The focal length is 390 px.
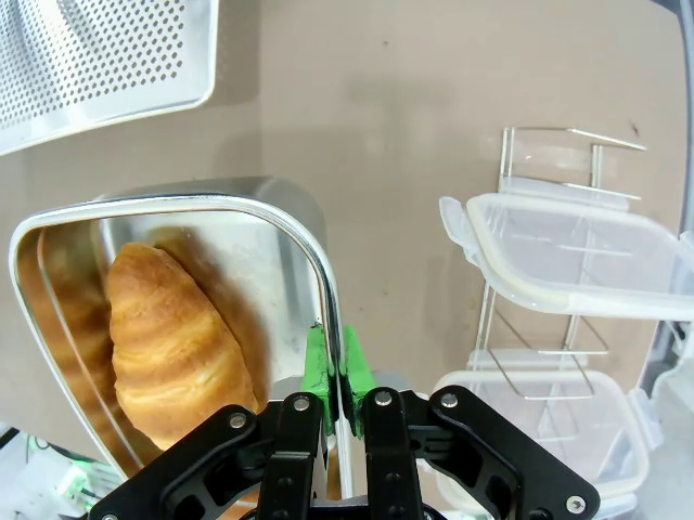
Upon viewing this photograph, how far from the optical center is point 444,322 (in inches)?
13.56

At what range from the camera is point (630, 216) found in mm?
299

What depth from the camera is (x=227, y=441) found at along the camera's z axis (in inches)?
3.63

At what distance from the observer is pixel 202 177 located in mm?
322

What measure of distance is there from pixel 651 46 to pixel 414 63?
9.53 inches

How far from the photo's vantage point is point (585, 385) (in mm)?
322

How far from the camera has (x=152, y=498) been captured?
0.07m

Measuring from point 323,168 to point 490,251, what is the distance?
163mm

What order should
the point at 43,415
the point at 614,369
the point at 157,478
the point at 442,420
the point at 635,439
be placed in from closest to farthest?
the point at 157,478
the point at 442,420
the point at 635,439
the point at 614,369
the point at 43,415

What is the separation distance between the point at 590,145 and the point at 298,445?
0.33 m

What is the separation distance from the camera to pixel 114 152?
320mm

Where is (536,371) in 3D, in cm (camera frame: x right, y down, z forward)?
(17.9, 9.8, 33.7)

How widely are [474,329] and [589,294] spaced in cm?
18.3

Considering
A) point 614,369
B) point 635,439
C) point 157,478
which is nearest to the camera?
point 157,478

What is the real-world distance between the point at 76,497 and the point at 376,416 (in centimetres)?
92.6

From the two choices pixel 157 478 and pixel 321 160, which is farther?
pixel 321 160

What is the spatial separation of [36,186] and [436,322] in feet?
1.47

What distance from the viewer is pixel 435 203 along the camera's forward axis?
31.4 cm

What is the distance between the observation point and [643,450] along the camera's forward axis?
0.760 ft

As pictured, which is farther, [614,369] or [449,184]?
[614,369]

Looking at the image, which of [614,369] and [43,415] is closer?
[614,369]

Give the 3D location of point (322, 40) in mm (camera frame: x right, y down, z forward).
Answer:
(-20, -183, 282)

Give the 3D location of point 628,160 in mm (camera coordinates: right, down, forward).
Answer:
(255, -97, 285)
